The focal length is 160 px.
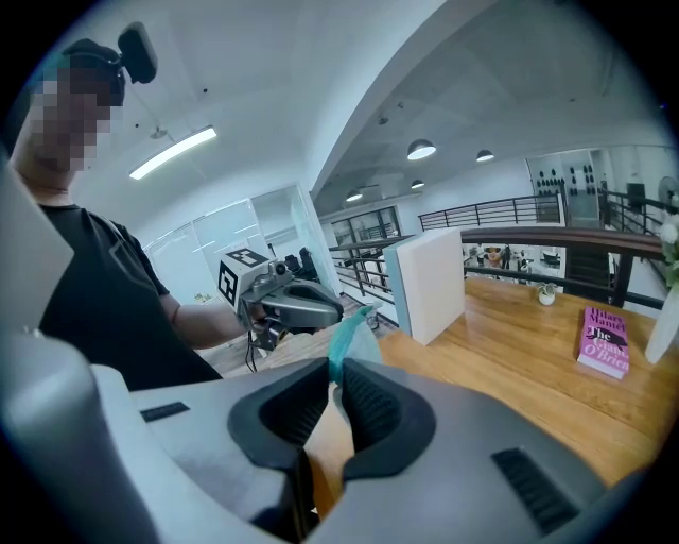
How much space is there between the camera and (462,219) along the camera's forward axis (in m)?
4.90

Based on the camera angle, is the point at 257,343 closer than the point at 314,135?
Yes

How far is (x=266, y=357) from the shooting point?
2.03 m

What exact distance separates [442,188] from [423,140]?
4125mm

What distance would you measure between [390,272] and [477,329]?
355 millimetres

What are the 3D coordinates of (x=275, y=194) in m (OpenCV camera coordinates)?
(-1.199, -1.552, 2.725)

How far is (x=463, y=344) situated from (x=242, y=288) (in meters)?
0.58

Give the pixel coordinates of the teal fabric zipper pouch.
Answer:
(348,328)

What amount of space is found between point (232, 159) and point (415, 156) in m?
3.13

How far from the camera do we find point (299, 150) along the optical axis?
8.165 ft

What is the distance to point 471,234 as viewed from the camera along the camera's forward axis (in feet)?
2.40

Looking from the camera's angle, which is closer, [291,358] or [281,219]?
[291,358]

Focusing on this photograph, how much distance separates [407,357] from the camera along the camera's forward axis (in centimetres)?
44.6

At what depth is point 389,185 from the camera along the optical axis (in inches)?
193.65

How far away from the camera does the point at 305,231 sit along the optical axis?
346.9cm

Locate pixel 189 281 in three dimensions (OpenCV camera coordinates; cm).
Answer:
(-256.8, 6.9, 216.8)

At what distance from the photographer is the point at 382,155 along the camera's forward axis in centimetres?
380.8

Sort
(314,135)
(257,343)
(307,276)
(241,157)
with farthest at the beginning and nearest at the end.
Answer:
(307,276) > (241,157) > (314,135) > (257,343)
